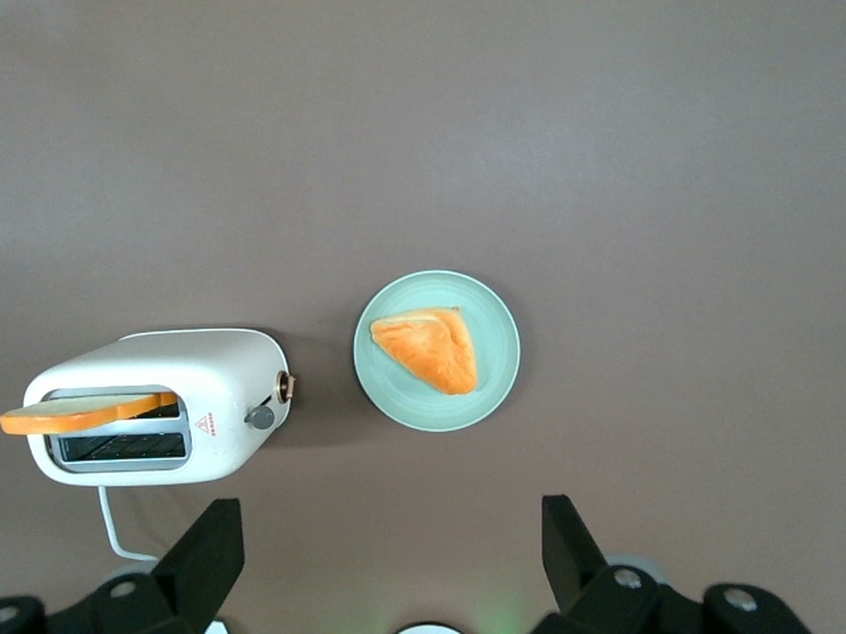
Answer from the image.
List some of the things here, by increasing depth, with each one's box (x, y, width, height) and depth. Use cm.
1. bread slice: [0, 392, 177, 43], 42.3 cm
2. white toaster: [24, 328, 269, 158], 49.5 cm
3. bread slice: [370, 308, 107, 87], 58.7 cm
4. light green plate: [353, 271, 166, 161], 64.2 cm

